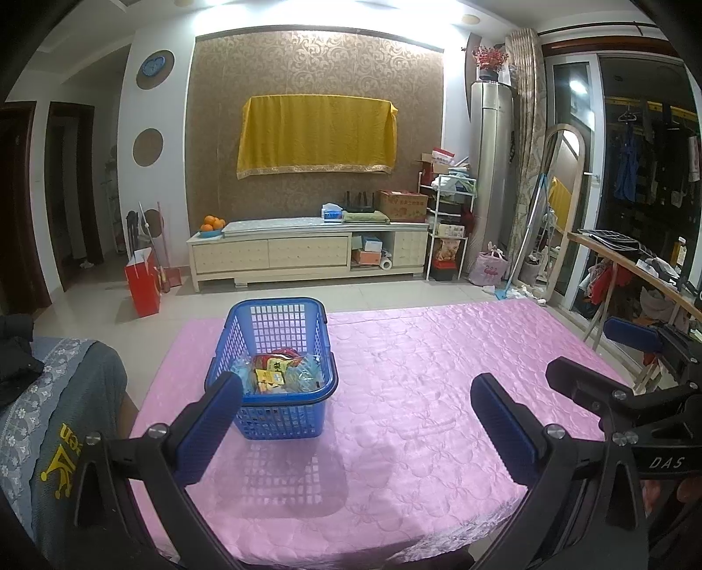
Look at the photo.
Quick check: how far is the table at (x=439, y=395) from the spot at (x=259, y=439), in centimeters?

roughly 32.0 cm

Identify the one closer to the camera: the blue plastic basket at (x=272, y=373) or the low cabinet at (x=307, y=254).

the blue plastic basket

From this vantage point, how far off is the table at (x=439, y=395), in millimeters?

roughly 454 mm

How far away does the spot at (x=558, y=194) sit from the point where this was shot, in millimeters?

roughly 2252 mm

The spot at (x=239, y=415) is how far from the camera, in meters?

roughly 0.300 m

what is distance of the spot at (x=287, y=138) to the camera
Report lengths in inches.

roughly 62.0 in

